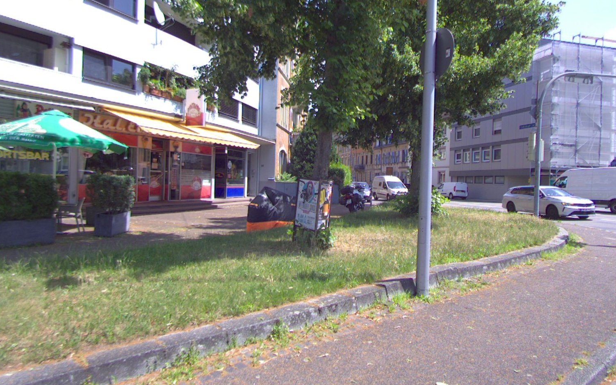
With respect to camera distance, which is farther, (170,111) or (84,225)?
(170,111)

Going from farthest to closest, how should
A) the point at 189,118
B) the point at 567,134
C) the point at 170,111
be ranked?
the point at 567,134
the point at 170,111
the point at 189,118

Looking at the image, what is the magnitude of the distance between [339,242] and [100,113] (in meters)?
11.0

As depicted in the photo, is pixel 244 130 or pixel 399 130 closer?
pixel 399 130

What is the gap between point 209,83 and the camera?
7.26 metres

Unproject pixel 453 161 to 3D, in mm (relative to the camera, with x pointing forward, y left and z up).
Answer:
(49707, -17863, 3686)

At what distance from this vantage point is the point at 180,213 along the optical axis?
15.5 meters

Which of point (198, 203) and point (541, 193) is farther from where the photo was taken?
point (198, 203)

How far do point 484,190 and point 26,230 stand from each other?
145ft

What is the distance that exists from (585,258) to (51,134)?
10.9 m

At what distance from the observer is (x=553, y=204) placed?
18.1 m

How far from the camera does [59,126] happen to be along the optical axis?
9.19 meters

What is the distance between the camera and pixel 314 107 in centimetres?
708

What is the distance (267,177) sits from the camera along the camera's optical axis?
25.0 meters

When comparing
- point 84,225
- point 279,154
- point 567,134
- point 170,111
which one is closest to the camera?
point 84,225

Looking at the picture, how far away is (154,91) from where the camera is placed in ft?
53.6

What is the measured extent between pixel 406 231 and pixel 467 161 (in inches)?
1651

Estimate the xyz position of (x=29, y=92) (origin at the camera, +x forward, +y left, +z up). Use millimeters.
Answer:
(11651, 7961, 2753)

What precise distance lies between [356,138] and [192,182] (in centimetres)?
933

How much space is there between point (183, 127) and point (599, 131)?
3660 cm

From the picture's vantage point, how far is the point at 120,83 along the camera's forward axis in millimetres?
15228

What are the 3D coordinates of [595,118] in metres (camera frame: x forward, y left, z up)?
(35.47, -25.39, 6.31)

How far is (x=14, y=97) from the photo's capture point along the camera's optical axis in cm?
1130
